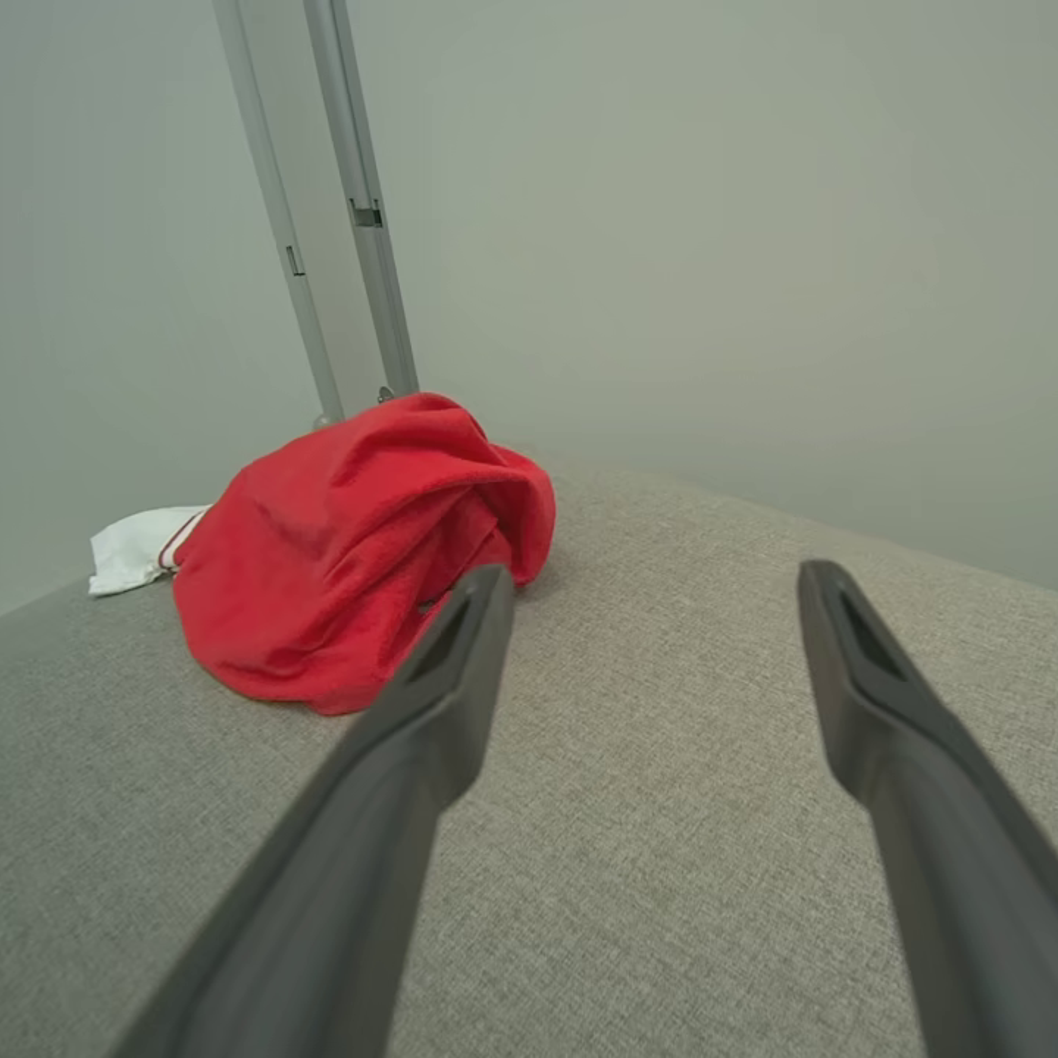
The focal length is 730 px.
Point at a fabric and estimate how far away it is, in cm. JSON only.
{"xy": [390, 501], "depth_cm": 28.2}
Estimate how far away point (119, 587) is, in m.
0.378
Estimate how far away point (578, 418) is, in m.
0.797
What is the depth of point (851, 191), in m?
0.551
